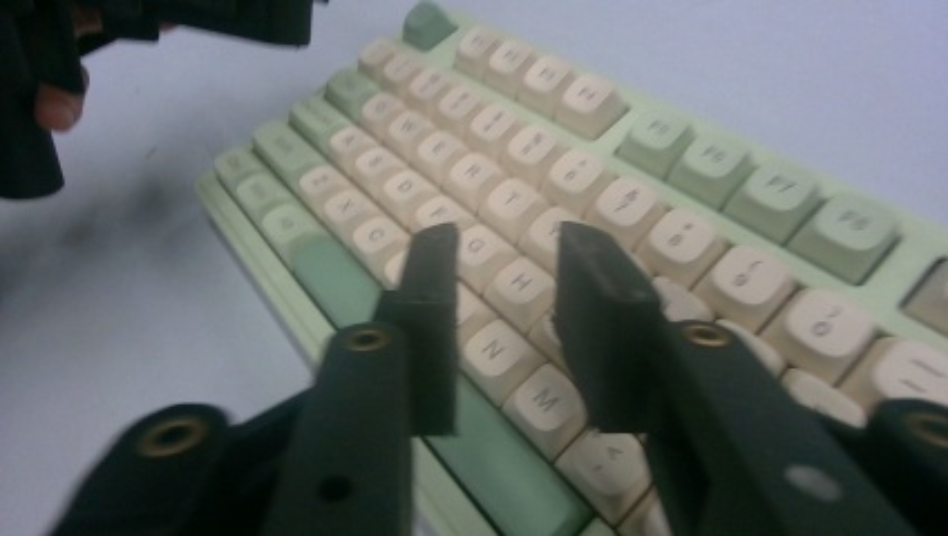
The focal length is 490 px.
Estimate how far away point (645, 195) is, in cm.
13.7
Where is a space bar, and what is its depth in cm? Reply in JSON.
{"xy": [515, 485], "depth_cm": 10.9}
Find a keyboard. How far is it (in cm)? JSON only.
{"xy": [466, 130], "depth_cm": 17.6}
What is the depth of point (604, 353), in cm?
7.2
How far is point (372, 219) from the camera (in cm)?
15.9
